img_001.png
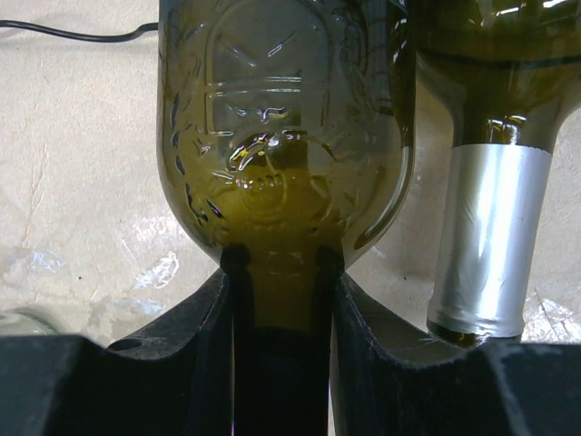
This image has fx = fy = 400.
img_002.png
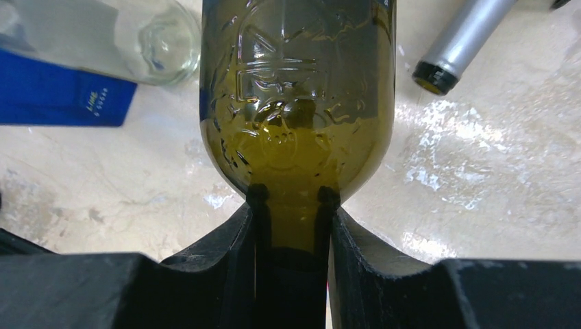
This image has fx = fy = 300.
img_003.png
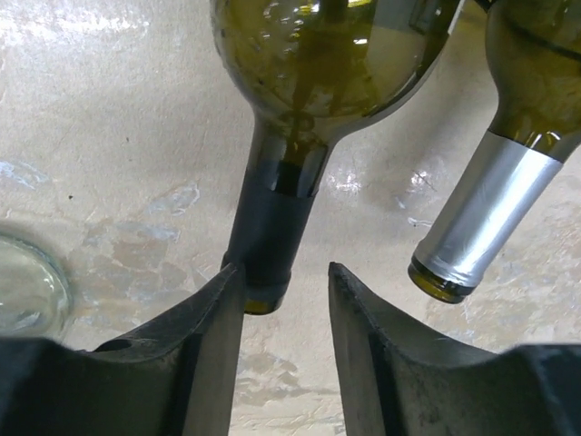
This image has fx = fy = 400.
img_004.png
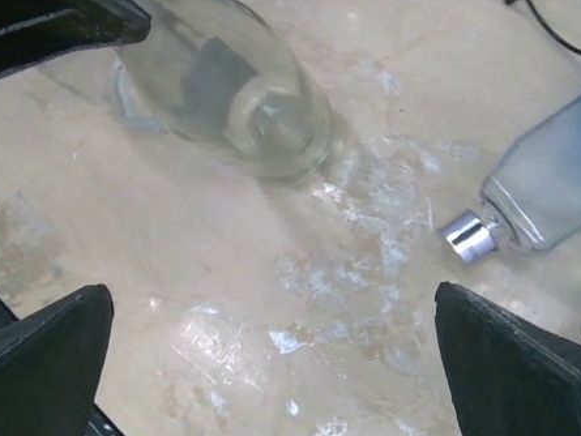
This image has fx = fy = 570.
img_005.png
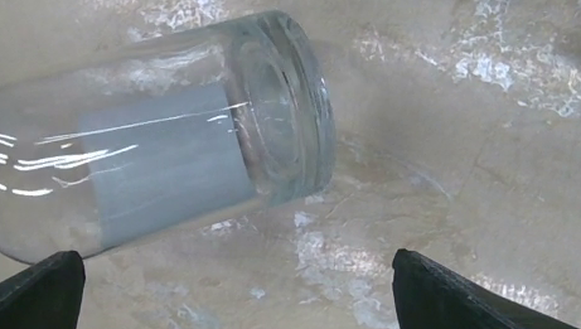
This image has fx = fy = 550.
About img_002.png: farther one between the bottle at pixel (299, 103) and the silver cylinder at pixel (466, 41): the silver cylinder
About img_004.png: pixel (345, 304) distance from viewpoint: 41.4 centimetres
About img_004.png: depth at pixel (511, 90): 41.1 centimetres
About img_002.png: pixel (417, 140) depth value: 25.5 centimetres
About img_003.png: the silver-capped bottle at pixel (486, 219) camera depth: 15.0 centimetres
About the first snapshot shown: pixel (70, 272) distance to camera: 22.8 centimetres
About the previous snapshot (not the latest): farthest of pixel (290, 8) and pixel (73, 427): pixel (290, 8)
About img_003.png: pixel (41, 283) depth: 21.7 centimetres
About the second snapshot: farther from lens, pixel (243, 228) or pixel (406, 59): pixel (406, 59)
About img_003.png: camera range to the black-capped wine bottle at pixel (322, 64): 10.3 centimetres
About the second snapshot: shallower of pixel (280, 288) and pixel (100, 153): pixel (280, 288)
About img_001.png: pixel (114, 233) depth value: 22.0 centimetres
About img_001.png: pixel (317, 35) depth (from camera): 9.5 centimetres
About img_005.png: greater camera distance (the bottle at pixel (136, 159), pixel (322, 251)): pixel (322, 251)
